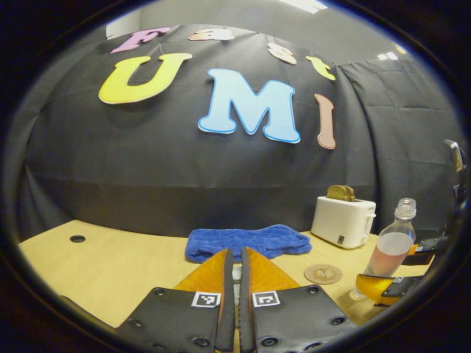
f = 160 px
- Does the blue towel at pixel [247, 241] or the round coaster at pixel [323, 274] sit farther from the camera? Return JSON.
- {"estimate": "blue towel"}
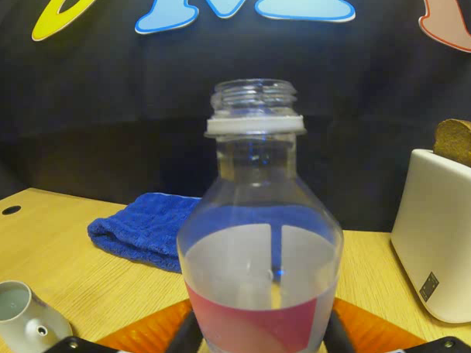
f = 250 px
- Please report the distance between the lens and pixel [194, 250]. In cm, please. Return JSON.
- {"estimate_cm": 8.1}
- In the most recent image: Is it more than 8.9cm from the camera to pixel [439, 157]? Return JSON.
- {"estimate": true}
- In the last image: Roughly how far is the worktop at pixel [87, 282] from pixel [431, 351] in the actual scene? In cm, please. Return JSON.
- {"estimate_cm": 30.8}
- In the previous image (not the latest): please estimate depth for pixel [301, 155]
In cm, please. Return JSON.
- {"estimate_cm": 57.9}
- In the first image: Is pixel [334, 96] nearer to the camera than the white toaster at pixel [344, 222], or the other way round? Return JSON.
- {"estimate": "white toaster at pixel [344, 222]"}
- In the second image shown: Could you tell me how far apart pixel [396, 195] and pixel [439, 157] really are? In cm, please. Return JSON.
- {"estimate_cm": 14.9}
